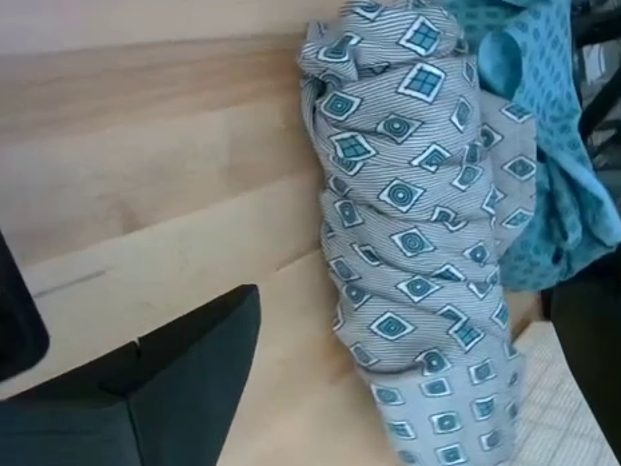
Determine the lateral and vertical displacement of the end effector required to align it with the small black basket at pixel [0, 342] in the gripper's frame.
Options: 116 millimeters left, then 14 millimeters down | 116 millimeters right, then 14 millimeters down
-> 116 millimeters left, then 14 millimeters down
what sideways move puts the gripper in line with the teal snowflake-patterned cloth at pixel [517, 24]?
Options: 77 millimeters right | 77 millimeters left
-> 77 millimeters right
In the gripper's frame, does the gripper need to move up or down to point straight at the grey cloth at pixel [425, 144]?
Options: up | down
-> up
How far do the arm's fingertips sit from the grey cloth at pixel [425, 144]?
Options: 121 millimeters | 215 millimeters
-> 121 millimeters
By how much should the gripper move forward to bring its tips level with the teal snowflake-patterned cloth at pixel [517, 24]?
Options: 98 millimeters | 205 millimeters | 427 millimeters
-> 205 millimeters
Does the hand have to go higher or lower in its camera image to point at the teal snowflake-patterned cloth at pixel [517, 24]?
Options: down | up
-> up
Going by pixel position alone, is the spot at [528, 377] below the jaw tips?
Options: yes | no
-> yes
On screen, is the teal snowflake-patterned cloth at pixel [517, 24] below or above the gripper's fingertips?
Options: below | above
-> above
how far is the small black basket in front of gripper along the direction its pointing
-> 7 millimeters
